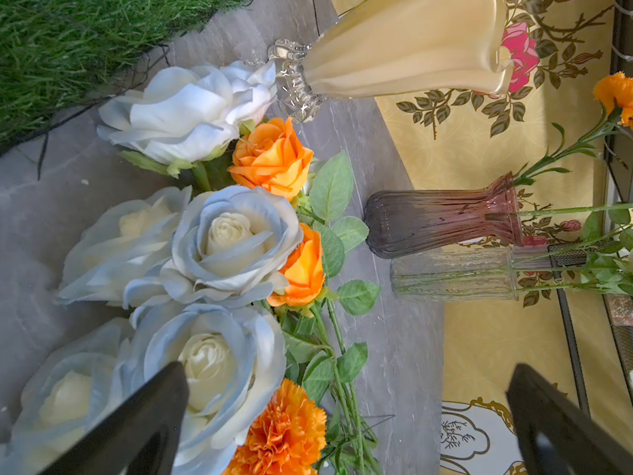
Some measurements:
Tell me the sideways distance I'd have to cover to line up with the purple vase at (413, 221).
=> 10.6 cm to the right
how far do my fingers have to go to hit the marigold at (619, 90), each way
=> 28.9 cm to the right / 2.5 cm up / 28.8 cm forward
Does the TCP fall short of the purple vase at (413, 221) after 20 cm along its heading?
=> yes
Operator question: is the cream-amber vase at (420, 37) to the gripper's left in this view?
=> no
Per the end effector's camera, does it need to go up or down to point at the cream-amber vase at (420, 37)?
=> up
